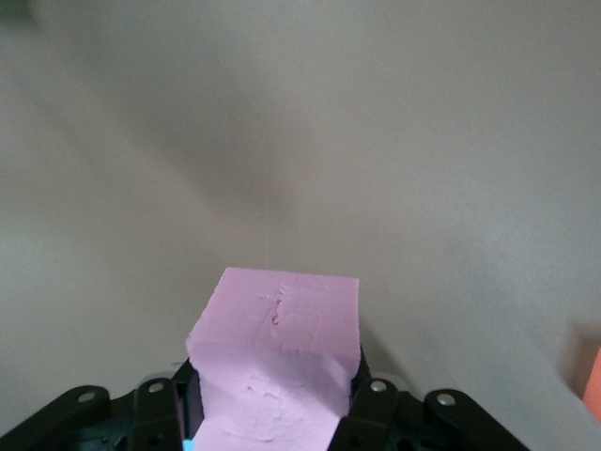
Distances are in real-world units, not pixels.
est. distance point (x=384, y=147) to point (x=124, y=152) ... 23.5 centimetres
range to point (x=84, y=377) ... 42.9 centimetres
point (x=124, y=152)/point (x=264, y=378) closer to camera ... point (x=264, y=378)
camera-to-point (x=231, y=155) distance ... 32.0 centimetres
